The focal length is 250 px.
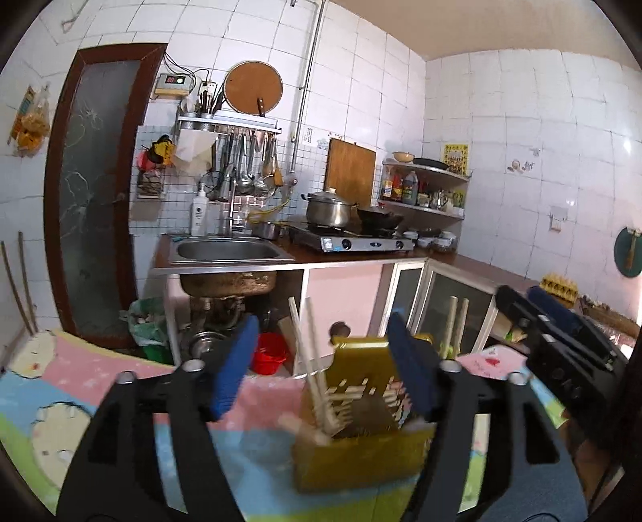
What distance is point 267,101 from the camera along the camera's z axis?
4.093 ft

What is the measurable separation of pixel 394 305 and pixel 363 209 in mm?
627

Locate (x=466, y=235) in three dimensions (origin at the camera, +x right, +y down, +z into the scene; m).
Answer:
(1.201, -0.168, 1.802)

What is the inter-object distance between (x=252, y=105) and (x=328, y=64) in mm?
676

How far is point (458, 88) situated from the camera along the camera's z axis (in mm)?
1658

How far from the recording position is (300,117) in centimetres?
137.0

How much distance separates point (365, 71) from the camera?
5.083 ft

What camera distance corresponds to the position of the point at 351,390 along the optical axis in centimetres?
21.5

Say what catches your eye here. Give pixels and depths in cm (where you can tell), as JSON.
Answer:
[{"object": "yellow slotted utensil holder", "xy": [361, 450], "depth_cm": 14.4}, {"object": "steel sink", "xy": [227, 251], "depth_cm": 105.9}, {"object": "colourful cloth", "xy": [80, 386]}, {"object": "dark door", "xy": [92, 193]}, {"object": "pot", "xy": [329, 211], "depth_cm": 125.1}]

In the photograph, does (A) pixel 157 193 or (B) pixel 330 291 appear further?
(B) pixel 330 291

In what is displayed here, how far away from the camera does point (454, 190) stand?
182.1 centimetres

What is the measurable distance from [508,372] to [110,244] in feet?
5.551

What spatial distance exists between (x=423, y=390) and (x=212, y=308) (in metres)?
1.441

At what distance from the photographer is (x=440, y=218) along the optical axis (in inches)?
79.01

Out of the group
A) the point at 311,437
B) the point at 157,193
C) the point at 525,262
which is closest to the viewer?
the point at 311,437

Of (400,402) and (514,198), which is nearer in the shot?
(400,402)

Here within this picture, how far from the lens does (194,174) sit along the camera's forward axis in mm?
1146

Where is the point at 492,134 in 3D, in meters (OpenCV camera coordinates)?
(1.405, -0.994, 1.490)
